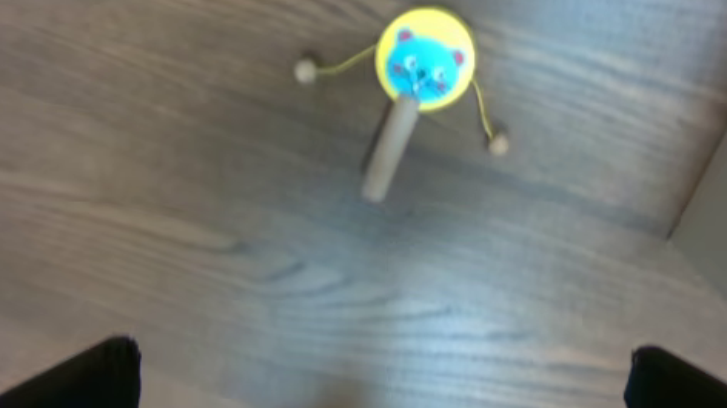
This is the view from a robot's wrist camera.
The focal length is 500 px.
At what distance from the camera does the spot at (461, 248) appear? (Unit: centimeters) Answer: 29.0 cm
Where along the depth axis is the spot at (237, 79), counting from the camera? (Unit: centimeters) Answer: 27.8 cm
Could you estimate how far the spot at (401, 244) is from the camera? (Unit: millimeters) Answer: 296 mm
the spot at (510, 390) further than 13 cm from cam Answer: Yes
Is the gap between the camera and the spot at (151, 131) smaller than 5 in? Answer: No
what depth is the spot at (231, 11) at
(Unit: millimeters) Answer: 266 mm
